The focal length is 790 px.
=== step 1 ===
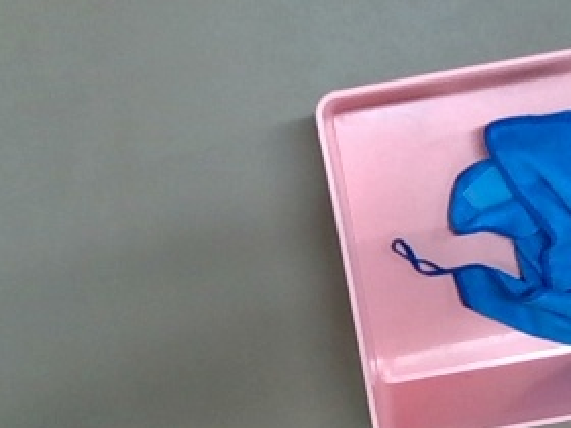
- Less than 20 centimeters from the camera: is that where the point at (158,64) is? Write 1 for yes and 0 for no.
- 0
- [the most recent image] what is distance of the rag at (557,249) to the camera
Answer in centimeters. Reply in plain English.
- The rag at (557,249) has a depth from the camera of 56.5 centimeters.
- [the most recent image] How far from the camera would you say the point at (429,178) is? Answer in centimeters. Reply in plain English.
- The depth of the point at (429,178) is 59.3 centimeters.
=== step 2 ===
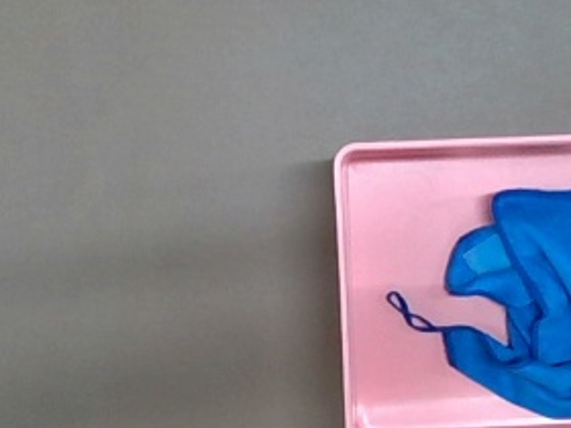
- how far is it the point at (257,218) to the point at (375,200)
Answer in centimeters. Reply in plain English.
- The 3D distance between the point at (257,218) and the point at (375,200) comes to 9.1 centimeters.
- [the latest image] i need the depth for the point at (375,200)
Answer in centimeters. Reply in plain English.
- Relative to the camera, the point at (375,200) sits at a depth of 60.2 centimeters.
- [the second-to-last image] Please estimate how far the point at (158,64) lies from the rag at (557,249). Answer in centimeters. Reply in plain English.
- The 3D distance between the point at (158,64) and the rag at (557,249) comes to 32.2 centimeters.
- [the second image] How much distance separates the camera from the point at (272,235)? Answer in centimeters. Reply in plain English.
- The estimated depth of the point at (272,235) from the camera is 60.9 centimeters.
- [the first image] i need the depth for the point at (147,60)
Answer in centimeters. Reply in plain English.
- Looking through the camera, the point at (147,60) is about 59.3 centimeters away.
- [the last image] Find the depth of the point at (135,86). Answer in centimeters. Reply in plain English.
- The distance from the camera to the point at (135,86) is 60.4 centimeters.
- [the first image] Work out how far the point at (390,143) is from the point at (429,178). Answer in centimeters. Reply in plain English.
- From the point at (390,143) to the point at (429,178) it is 3.9 centimeters.
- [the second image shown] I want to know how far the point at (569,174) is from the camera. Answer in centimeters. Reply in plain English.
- From the lens, the point at (569,174) is about 59.2 centimeters away.
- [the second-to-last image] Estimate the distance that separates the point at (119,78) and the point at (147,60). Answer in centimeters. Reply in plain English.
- From the point at (119,78) to the point at (147,60) it is 2.5 centimeters.
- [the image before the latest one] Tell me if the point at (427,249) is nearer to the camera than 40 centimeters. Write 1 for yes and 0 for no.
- 0
